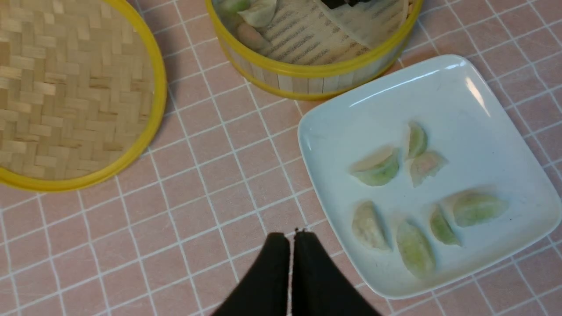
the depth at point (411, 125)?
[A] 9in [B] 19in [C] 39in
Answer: [B] 19in
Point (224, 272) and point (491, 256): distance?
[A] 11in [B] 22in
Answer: [A] 11in
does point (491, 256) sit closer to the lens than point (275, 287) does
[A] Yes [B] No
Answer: [B] No
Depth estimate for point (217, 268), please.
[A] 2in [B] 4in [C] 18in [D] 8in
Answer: [C] 18in
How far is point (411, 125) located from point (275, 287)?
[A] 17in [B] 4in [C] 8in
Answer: [A] 17in
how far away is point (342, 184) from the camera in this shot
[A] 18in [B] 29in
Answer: [A] 18in
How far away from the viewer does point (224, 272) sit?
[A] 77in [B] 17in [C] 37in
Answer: [B] 17in
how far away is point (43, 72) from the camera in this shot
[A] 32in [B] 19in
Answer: [B] 19in
